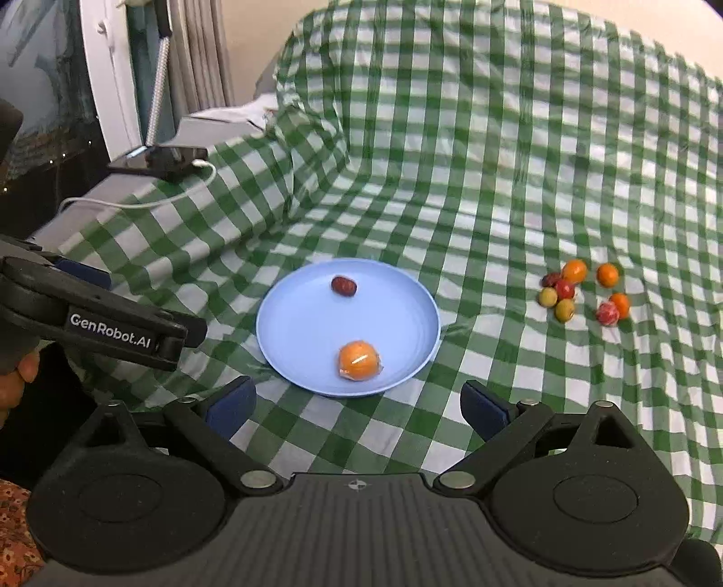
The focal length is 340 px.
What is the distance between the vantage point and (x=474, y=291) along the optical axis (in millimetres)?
423

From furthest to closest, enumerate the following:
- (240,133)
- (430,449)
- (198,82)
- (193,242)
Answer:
(198,82), (240,133), (193,242), (430,449)

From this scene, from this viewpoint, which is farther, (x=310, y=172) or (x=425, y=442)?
(x=310, y=172)

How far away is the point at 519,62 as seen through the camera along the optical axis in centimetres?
45.5

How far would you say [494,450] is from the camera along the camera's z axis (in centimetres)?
6.6

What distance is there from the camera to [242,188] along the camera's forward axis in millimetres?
440

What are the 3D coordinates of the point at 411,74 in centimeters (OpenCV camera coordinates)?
(10.0, -43.9, 54.0)

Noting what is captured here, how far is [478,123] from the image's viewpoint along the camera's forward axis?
53.8 cm

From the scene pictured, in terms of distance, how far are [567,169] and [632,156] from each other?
151 millimetres

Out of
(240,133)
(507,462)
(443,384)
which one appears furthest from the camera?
(240,133)

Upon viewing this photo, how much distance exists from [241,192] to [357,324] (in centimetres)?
24.8

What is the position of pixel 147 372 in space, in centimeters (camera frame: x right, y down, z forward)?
(-20.8, 6.9, 28.1)

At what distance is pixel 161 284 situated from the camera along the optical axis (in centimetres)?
32.6

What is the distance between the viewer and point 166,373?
289mm

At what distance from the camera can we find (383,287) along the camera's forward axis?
417 millimetres

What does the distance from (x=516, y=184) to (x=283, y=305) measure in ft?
1.517

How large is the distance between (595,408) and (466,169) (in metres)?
0.577

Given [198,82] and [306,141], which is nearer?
[306,141]

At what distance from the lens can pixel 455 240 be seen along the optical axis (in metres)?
0.497

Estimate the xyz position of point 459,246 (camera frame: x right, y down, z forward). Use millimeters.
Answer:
(150, -84, 487)

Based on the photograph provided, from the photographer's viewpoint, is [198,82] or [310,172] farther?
[198,82]

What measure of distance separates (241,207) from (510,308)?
0.379 metres

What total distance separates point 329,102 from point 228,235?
40.1 cm
